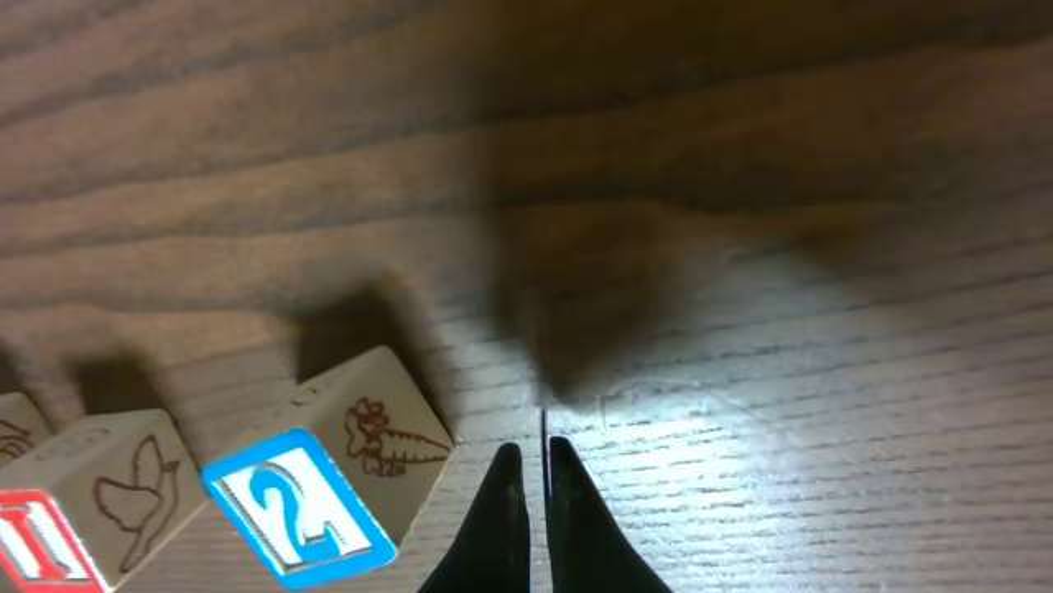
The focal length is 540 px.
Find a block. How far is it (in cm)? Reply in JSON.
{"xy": [320, 483], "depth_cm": 8.9}
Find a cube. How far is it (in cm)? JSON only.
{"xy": [23, 427], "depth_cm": 14.4}
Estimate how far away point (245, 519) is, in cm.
9.7
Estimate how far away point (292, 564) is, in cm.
9.8
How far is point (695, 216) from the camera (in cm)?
8.9
